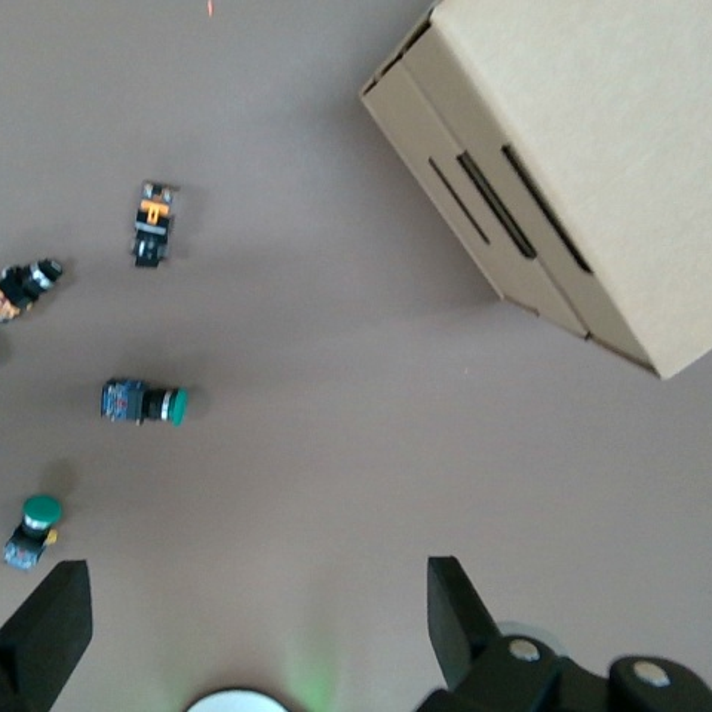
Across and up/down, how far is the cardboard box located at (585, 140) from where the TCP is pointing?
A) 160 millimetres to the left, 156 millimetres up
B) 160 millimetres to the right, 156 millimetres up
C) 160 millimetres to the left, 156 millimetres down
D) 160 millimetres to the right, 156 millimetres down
B) 160 millimetres to the right, 156 millimetres up
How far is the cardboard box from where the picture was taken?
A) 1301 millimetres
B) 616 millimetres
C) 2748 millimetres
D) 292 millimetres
D) 292 millimetres
